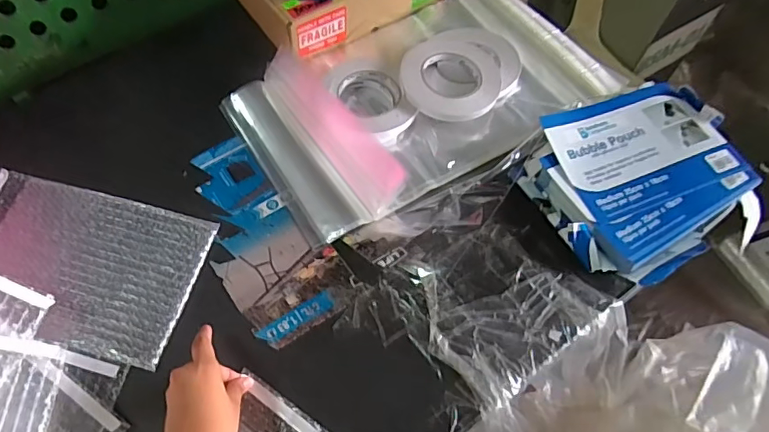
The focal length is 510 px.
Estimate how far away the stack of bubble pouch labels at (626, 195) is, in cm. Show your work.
Endpoints: (526, 194), (720, 113)
Physical size: about 24.4 cm
Size in the image = sqrt((720 - 526)^2 + (194 - 113)^2) = 210 px
Depth = focal length * physical size / size in the image = 510 * 24.4 / 210 = 59.3 cm
